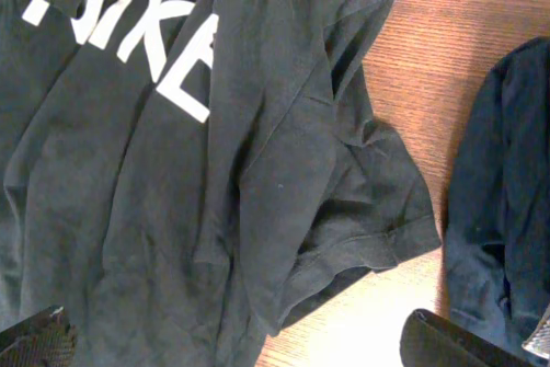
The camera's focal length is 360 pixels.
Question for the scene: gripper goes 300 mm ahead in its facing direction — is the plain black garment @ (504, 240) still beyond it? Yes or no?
no
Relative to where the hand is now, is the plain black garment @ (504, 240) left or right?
right
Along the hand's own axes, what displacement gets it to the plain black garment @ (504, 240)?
172 mm to the right, 49 mm down, 125 mm forward
